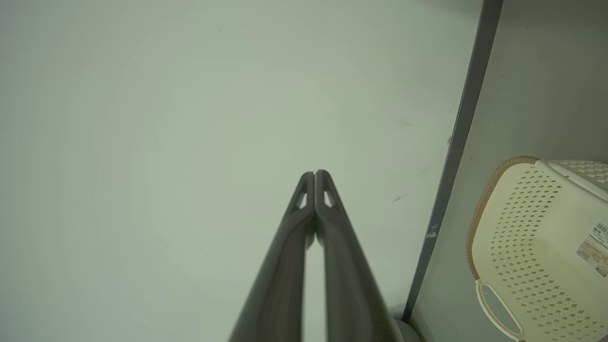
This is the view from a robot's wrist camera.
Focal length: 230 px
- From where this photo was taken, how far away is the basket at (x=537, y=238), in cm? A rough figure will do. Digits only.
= 44
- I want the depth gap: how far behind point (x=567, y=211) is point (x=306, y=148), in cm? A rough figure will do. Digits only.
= 23
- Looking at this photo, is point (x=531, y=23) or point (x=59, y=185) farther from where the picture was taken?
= point (x=59, y=185)
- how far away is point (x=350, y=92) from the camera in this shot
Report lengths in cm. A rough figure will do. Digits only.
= 54
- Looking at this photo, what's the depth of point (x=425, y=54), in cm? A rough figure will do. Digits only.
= 51
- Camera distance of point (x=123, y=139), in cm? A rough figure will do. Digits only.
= 51
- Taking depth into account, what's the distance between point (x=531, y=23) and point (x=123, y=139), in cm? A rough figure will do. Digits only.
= 85
